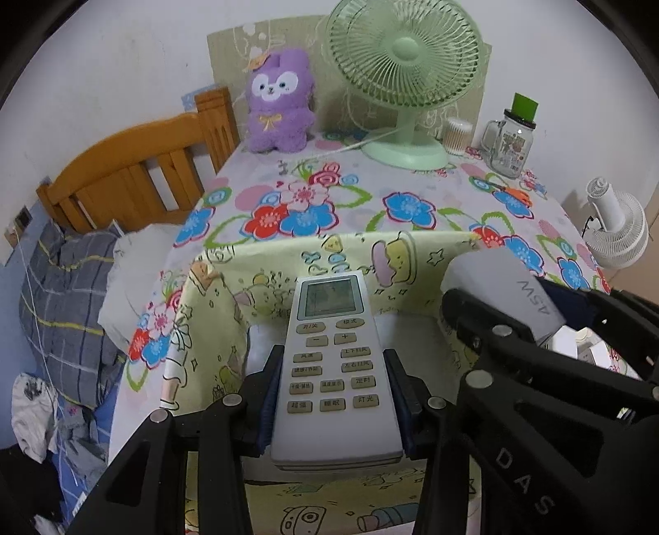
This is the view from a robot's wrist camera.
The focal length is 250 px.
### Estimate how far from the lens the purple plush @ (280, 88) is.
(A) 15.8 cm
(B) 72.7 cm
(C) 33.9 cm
C

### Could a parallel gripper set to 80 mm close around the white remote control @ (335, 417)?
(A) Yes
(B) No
A

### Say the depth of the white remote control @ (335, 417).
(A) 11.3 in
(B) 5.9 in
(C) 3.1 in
C

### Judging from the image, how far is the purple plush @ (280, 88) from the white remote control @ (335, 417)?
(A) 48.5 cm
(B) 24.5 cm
A

